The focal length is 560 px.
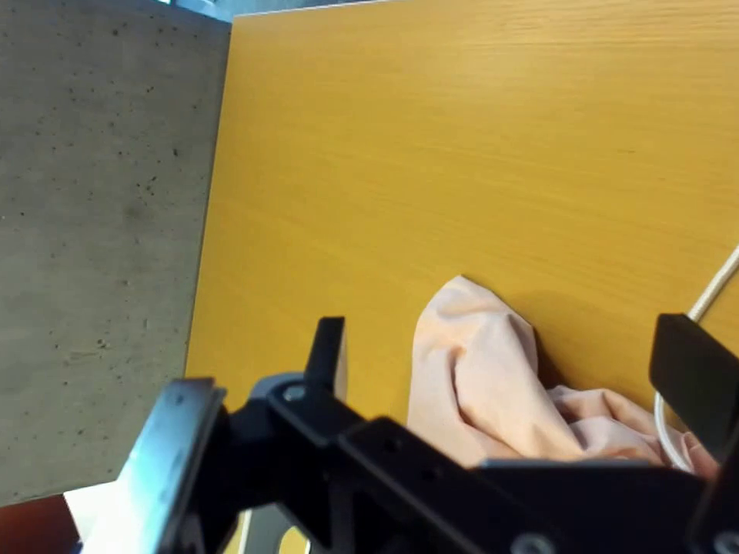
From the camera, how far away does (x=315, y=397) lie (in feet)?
0.375

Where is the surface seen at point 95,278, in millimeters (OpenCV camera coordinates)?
(-391, 2, 832)

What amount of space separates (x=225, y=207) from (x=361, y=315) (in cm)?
36.5

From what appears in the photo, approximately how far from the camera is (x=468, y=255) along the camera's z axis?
473 millimetres

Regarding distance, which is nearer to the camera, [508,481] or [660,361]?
[508,481]

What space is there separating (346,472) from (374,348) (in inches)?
18.93

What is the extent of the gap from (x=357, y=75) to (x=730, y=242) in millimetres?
411

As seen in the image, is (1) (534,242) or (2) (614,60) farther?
(1) (534,242)

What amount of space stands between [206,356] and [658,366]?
2.702 feet

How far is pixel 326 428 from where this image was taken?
0.334 ft

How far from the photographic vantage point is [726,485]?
77 mm

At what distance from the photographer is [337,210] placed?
626 millimetres

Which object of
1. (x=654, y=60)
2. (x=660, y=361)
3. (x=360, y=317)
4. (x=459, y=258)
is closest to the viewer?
(x=660, y=361)

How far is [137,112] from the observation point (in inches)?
31.68

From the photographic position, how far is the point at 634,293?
360 mm

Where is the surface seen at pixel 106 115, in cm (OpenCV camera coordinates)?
(-35.2, -21.7, 78.3)

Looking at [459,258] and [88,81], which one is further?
[88,81]

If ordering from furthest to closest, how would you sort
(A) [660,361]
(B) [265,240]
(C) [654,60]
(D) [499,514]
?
1. (B) [265,240]
2. (C) [654,60]
3. (A) [660,361]
4. (D) [499,514]

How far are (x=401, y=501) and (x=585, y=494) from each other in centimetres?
3.0

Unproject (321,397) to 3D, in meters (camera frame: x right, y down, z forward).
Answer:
(-0.010, 0.024, 0.114)

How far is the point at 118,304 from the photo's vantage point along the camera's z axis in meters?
0.865

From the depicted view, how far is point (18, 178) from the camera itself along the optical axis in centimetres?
74.1

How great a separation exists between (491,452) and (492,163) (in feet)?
0.744
